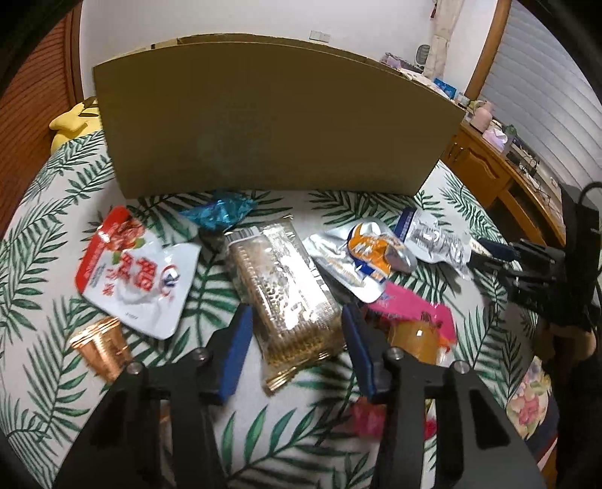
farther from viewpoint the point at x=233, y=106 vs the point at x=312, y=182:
the point at x=312, y=182
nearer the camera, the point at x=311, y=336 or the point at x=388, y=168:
the point at x=311, y=336
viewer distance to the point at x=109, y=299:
0.103 metres
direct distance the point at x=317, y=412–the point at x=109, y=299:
0.138 metres
